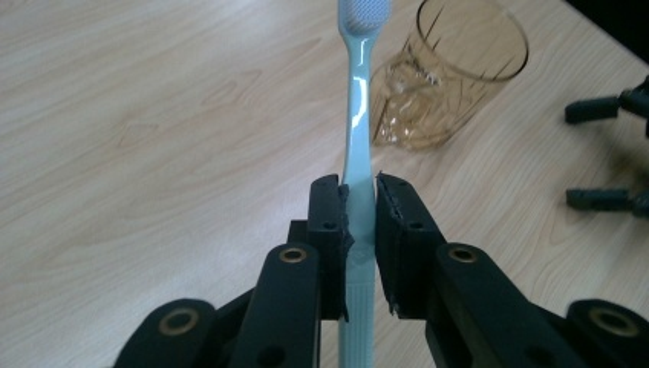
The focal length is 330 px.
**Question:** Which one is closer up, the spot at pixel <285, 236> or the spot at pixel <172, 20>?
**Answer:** Closer: the spot at pixel <285, 236>

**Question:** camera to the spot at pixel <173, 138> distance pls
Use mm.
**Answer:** Maybe 256 mm.

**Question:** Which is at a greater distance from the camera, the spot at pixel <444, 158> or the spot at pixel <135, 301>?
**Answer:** the spot at pixel <444, 158>

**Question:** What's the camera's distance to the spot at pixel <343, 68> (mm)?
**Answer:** Roughly 313 mm.

